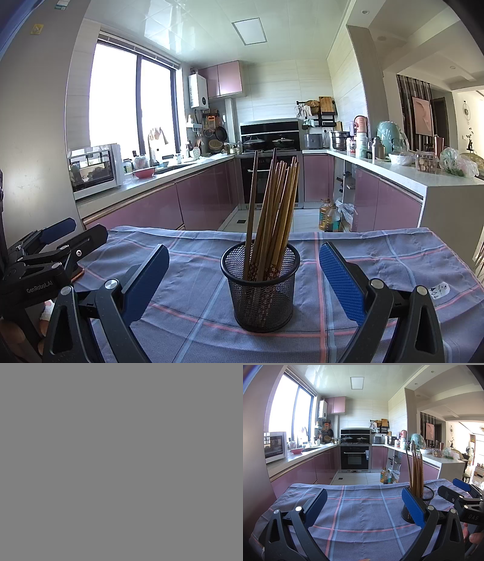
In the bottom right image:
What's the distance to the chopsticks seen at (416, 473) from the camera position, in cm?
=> Roughly 26.4 cm.
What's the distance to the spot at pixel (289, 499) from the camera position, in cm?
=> Roughly 26.2 cm.
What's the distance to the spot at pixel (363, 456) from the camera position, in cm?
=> Roughly 250.8 cm.
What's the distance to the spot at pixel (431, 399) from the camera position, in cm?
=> Roughly 174.4 cm.
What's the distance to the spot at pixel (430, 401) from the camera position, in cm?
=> Roughly 189.4 cm.
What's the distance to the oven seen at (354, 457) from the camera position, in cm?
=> Roughly 249.9 cm.
